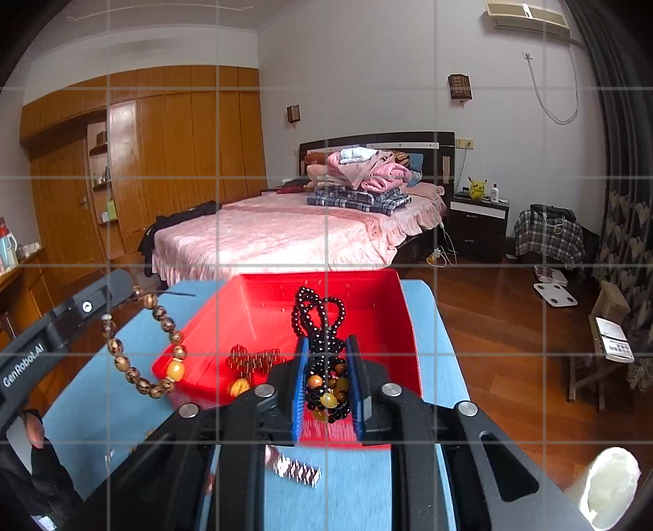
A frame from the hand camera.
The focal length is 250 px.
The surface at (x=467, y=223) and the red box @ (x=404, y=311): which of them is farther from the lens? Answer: The farther one is the surface at (x=467, y=223).
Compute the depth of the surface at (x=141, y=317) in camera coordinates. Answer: Estimated at 39.6 centimeters.
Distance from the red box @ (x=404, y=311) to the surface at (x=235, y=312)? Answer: About 24.6 centimeters.
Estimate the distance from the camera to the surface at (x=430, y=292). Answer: The surface at (x=430, y=292) sits about 42.0 centimeters away.
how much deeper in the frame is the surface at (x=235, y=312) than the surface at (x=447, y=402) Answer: Approximately 15.4 centimeters.
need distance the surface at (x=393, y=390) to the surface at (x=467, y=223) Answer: I get 194.4 centimeters.
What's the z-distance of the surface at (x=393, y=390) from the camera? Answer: The camera is 7.2 centimeters from the surface at (x=393, y=390).
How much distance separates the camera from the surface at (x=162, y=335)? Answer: It's about 34.5 centimeters away.
